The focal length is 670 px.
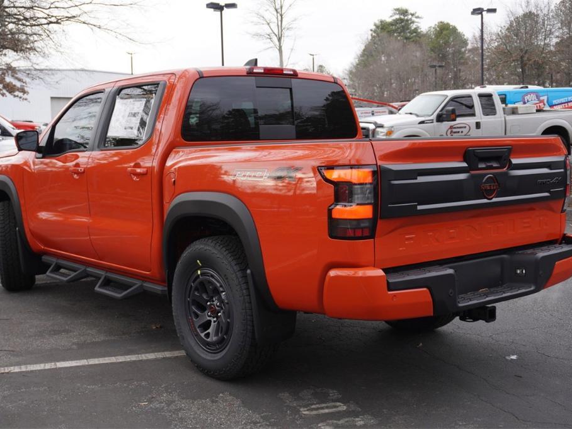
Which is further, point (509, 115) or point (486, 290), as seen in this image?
point (509, 115)

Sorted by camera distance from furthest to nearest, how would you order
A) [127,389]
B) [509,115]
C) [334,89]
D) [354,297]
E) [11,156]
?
[509,115] > [11,156] > [334,89] > [127,389] > [354,297]

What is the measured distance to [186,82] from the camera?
454 centimetres

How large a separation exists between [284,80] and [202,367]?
86.4 inches

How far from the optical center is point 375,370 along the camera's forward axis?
426cm

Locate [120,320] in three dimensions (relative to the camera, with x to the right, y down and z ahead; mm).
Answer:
(-1355, 872, 5491)

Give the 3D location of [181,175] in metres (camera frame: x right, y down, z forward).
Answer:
(-0.65, -0.24, 4.16)

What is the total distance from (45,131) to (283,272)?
3317 millimetres

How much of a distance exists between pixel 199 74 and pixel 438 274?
2.21 m

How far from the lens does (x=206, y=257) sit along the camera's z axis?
3966 mm

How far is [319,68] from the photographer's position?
59333 mm

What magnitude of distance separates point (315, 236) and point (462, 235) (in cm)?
87

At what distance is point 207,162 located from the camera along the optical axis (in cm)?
400

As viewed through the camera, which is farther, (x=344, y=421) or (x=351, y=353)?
(x=351, y=353)

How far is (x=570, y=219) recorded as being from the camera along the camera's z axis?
33.3ft

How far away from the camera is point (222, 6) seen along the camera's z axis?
115 feet

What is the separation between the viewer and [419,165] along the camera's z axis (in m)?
3.43

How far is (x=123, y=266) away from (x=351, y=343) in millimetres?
1742

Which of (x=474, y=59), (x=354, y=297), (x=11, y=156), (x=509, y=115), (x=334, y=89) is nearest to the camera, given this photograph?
(x=354, y=297)

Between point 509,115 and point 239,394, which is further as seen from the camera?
point 509,115

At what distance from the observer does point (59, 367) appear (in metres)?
4.35

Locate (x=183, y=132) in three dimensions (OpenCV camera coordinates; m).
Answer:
(-0.69, -0.55, 4.47)

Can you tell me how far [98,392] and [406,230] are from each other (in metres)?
2.02
